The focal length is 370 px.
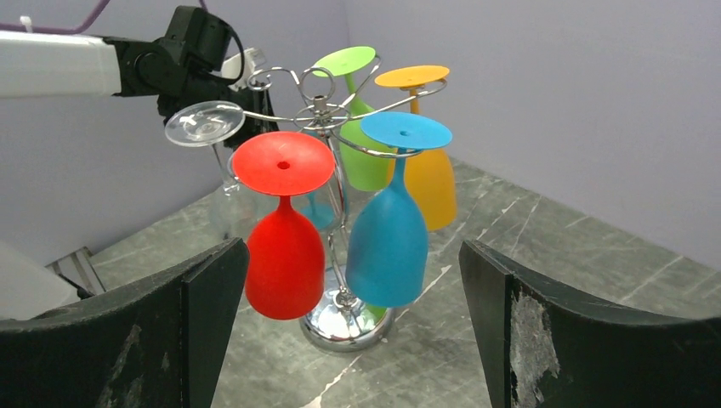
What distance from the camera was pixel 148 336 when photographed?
82mm

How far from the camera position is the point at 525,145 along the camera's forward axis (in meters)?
0.729

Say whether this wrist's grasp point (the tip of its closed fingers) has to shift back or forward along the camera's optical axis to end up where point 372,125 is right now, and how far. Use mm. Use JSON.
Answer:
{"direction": "forward", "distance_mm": 152}

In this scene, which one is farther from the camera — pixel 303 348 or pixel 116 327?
pixel 303 348

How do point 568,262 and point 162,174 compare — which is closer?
point 568,262

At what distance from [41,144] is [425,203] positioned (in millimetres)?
612

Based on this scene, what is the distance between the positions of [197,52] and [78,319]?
437 mm

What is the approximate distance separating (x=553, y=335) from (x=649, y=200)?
2.266 ft

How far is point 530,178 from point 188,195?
72.7 centimetres

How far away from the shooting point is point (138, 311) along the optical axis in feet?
0.259

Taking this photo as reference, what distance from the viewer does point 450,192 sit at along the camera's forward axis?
430 mm

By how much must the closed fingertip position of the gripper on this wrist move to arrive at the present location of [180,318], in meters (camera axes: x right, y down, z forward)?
(-0.043, 0.012, -0.053)

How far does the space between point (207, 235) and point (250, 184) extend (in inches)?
20.23

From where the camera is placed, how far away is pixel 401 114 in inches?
12.89

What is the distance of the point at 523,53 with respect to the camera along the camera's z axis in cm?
64.9

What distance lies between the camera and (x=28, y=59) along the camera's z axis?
31.8 centimetres

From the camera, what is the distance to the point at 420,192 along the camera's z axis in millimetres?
409

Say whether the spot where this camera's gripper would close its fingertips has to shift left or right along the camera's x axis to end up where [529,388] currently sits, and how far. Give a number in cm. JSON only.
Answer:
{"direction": "right", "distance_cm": 4.4}

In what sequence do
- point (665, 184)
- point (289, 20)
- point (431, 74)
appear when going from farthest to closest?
point (289, 20) → point (665, 184) → point (431, 74)

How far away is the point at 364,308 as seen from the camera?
0.538m

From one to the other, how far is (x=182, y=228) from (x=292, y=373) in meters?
0.399

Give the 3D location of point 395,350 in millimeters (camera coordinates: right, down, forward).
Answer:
(40, 205, 509)

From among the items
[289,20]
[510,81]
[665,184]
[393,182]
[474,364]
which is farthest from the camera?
[289,20]

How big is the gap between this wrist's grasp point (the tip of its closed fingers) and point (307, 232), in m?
0.184

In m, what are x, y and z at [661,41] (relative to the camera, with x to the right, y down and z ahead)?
(0.408, -0.223, 0.505)

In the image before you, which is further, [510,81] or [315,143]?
[510,81]

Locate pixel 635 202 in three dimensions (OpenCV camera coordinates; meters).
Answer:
(0.463, 0.001, 0.630)
